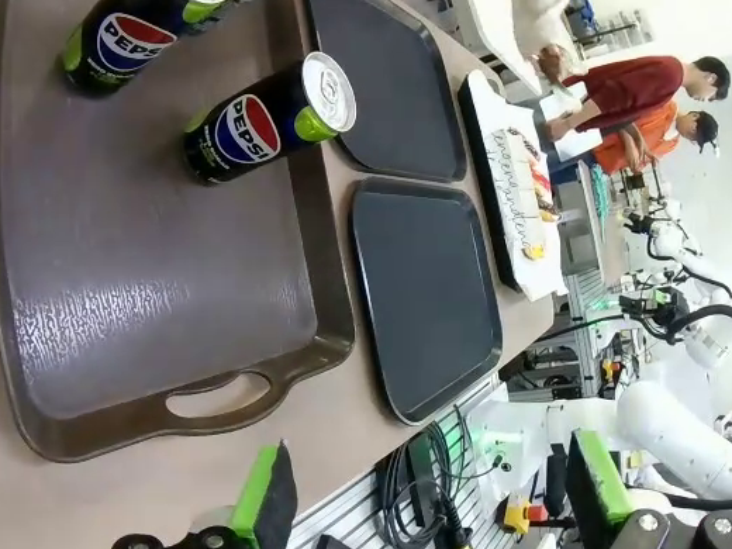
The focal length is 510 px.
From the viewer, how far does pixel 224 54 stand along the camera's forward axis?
38.4 cm

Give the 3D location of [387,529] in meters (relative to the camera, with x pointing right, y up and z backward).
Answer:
(0.029, -0.374, -0.685)

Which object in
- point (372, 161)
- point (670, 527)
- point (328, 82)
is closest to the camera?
point (670, 527)

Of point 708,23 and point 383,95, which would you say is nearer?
point 383,95

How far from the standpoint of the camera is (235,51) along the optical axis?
0.395 metres

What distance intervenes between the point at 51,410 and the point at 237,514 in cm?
18.3

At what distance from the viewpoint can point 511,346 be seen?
0.818 m

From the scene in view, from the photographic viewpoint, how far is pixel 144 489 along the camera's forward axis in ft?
0.882

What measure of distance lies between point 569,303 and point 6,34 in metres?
2.604

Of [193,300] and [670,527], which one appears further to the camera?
[193,300]

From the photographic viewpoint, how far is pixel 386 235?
548 millimetres

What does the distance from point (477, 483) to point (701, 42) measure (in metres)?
4.597

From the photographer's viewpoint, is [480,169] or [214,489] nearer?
[214,489]

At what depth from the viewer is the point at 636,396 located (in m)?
0.797

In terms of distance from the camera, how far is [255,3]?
1.394 ft

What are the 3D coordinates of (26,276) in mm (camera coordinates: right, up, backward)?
(-184, 0, -233)

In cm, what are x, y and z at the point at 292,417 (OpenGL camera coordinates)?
(-5.8, -11.1, -38.6)

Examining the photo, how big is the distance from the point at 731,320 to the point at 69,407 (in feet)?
3.833

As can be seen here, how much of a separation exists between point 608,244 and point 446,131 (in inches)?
84.68

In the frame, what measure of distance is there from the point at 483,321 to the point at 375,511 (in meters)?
0.320

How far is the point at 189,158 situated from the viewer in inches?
13.12

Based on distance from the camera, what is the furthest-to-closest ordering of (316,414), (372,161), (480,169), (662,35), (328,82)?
(662,35)
(480,169)
(372,161)
(316,414)
(328,82)

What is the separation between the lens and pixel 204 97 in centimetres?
36.0
